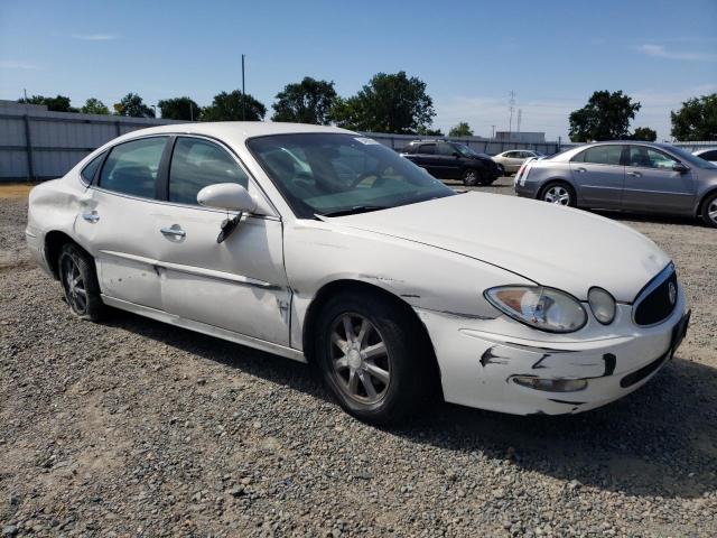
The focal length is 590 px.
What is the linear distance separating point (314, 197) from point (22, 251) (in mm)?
5909

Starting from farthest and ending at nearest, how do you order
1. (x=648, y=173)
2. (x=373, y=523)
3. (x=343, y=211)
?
(x=648, y=173), (x=343, y=211), (x=373, y=523)

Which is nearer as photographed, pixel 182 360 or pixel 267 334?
pixel 267 334

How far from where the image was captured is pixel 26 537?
2.27 metres

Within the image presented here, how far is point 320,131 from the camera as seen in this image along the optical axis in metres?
4.14

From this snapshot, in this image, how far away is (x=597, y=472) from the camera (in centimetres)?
261

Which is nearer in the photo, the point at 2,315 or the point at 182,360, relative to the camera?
the point at 182,360

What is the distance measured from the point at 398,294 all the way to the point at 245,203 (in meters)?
1.04

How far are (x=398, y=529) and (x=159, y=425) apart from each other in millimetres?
1483

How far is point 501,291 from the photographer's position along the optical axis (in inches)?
101

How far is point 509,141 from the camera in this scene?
1656 inches

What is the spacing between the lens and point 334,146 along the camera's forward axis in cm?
394

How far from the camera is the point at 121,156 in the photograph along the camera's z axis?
4434mm

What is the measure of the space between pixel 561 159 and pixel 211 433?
386 inches

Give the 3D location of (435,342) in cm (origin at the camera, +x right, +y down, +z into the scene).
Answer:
(35, 34, 271)

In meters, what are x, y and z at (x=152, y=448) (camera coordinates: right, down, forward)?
(-1.01, 0.88, 2.88)

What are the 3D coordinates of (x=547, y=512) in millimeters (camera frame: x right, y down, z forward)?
(753, 972, 2346)

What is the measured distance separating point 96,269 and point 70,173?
1.06 meters

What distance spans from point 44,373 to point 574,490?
10.6 ft

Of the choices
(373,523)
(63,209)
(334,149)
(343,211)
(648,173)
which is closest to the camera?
(373,523)

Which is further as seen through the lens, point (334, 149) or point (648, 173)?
point (648, 173)

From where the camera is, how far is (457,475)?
261 centimetres

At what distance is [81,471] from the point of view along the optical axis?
271 centimetres
